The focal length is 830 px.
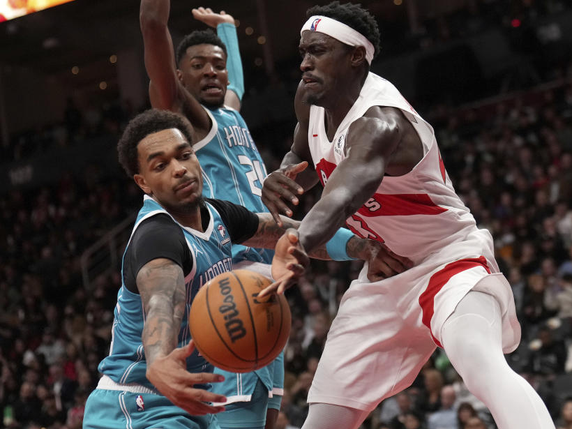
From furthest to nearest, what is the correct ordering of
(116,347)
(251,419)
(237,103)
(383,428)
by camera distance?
1. (383,428)
2. (237,103)
3. (251,419)
4. (116,347)

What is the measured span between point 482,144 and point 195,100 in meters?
10.9

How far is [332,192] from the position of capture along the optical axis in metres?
3.28

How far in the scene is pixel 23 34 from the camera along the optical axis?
22.1 metres

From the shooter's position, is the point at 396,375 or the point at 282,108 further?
the point at 282,108

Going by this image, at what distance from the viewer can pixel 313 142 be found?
13.5 feet

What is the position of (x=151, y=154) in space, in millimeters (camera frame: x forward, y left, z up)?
(3671, 593, 263)

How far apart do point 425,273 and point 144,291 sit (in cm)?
140

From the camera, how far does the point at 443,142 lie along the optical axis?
15720mm

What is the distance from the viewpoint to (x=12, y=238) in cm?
2055

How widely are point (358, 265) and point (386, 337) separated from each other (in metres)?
8.76

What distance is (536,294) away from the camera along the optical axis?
33.3 ft

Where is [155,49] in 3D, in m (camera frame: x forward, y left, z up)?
(4.49, 0.70, 0.89)

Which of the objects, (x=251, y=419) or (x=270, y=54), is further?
(x=270, y=54)

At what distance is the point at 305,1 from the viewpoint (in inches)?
920

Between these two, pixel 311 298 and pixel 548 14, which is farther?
pixel 548 14

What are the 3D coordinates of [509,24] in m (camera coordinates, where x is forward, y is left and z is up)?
(16.83, -4.53, 3.84)

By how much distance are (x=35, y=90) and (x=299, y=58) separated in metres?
9.59

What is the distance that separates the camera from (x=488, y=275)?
3.73 m

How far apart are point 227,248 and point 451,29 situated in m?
15.2

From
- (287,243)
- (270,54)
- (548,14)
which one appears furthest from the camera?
(270,54)

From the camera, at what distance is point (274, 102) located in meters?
18.7

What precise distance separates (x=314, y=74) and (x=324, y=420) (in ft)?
5.33
